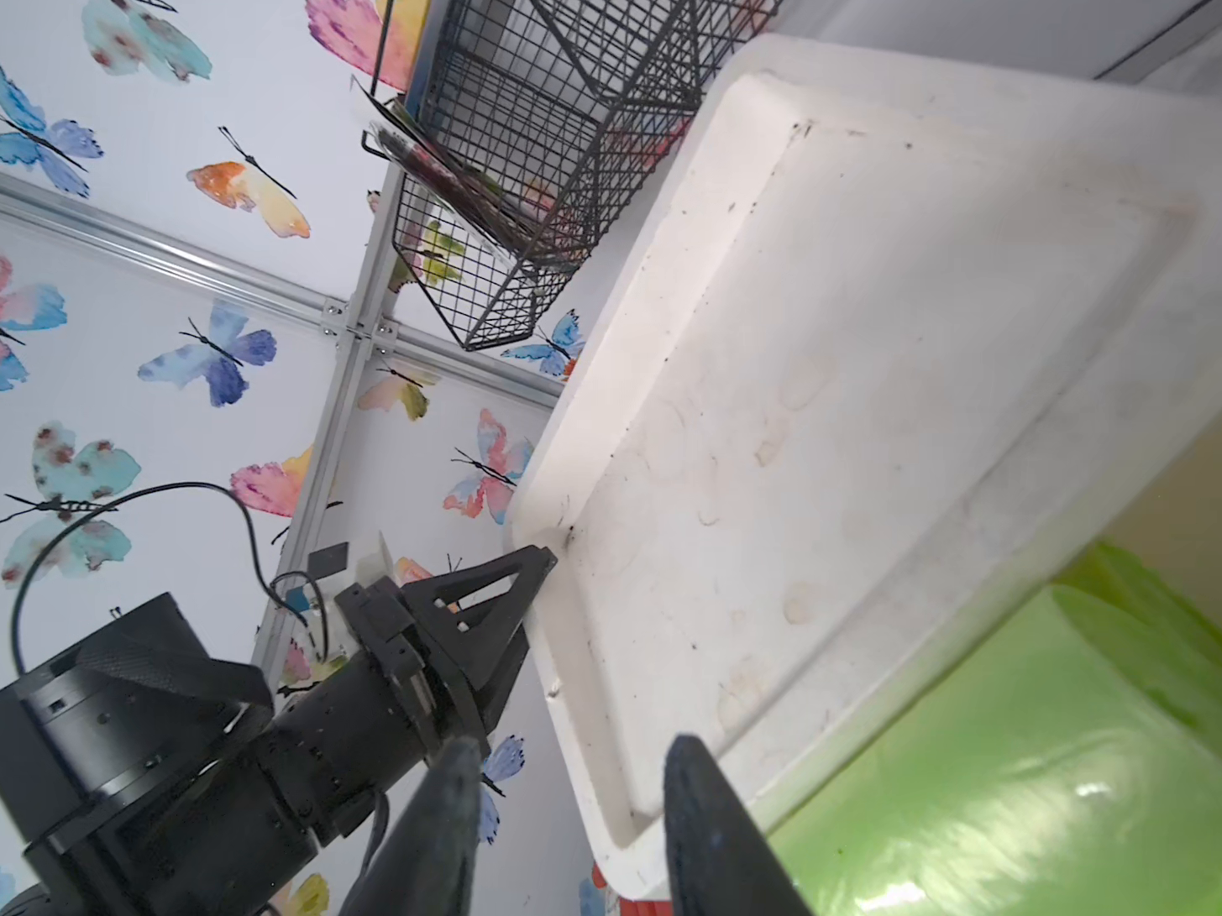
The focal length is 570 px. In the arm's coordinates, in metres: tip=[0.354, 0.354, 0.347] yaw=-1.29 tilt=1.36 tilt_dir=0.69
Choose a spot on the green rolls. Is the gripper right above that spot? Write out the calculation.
Green rolls: pixel (1053, 779)
Going straight down, the gripper lands at: (929, 815)
Gap right in the picture ≈ 0.027 m
Gap up in the picture ≈ 0.004 m
Picture right, in the arm's axes = (cos(yaw), sin(yaw)) = (cos(-1.29), sin(-1.29)) = (0.277, -0.961)
Picture up, in the arm's axes = (-sin(yaw), cos(yaw)) = (0.961, 0.277)
Move = gap right × picture right + gap up × picture up = 0.027 × (0.277, -0.961) + 0.004 × (0.961, 0.277) = (0.011, -0.025) m
New position = tip + move = (0.354, 0.354) + (0.011, -0.025) = (0.365, 0.329) m
Distance to move = √(0.011² + (-0.025)²) = 0.027 m
Lined up (within 0.02 m)? 0.027 ≥ 0.02, so no
